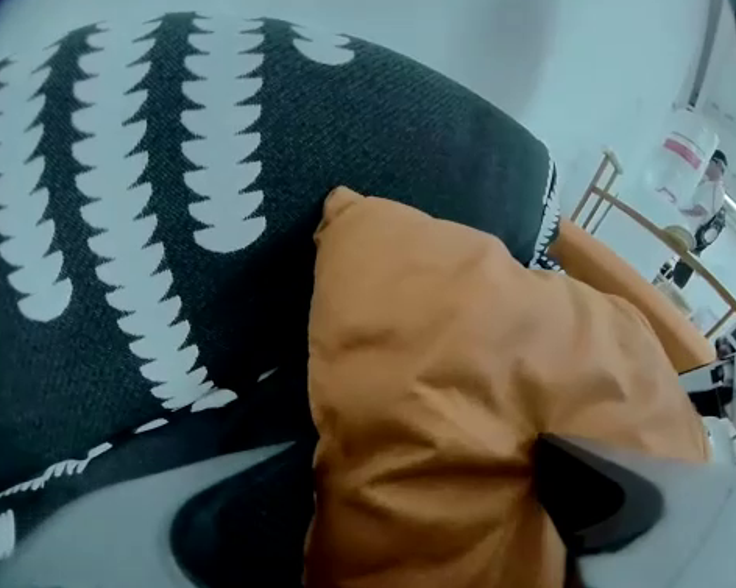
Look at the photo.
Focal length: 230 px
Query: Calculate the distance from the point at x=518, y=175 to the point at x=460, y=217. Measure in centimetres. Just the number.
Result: 16
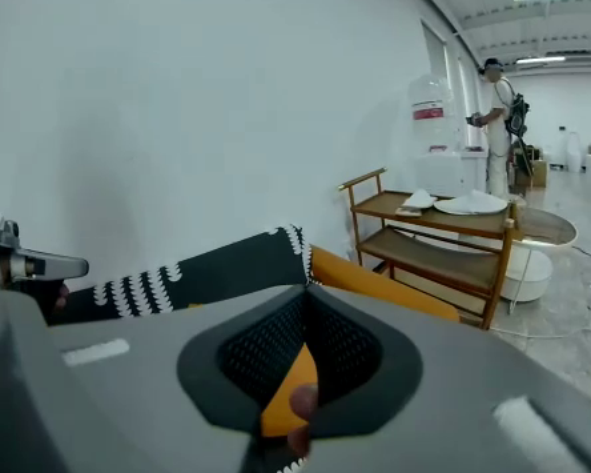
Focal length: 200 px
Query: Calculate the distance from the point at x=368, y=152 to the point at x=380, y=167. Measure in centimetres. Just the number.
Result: 15
